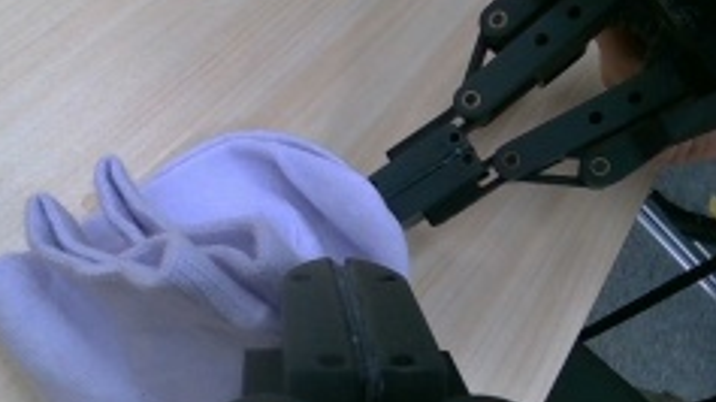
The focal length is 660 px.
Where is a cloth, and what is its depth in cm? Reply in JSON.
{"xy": [125, 309], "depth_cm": 13.5}
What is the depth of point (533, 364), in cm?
22.9
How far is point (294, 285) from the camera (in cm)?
10.6
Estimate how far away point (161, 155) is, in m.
0.19
